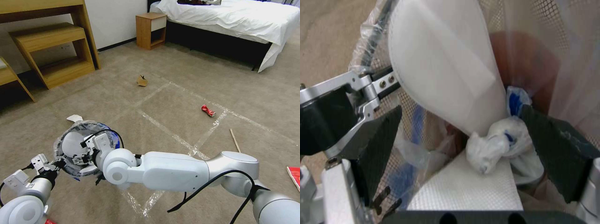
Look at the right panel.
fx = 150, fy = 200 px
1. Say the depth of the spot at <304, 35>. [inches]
41.4 inches
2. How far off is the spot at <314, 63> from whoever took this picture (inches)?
35.7 inches
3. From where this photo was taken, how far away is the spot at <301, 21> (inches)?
44.7 inches
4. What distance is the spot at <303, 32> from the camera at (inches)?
42.1 inches
